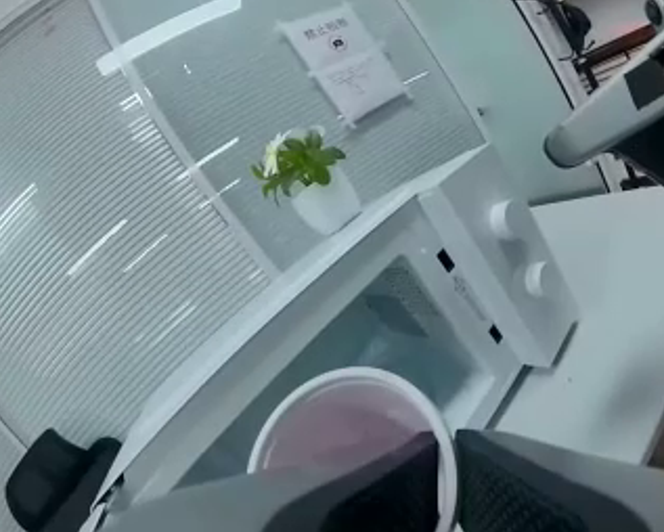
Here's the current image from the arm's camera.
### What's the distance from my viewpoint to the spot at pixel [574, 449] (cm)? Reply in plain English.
Roughly 20.3 centimeters.

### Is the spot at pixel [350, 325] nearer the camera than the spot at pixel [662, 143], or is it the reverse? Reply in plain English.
Closer: the spot at pixel [662, 143]

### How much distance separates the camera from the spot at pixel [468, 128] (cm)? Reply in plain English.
It's about 131.6 centimeters away.

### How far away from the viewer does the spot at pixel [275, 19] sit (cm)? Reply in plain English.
That's 109.5 centimeters.

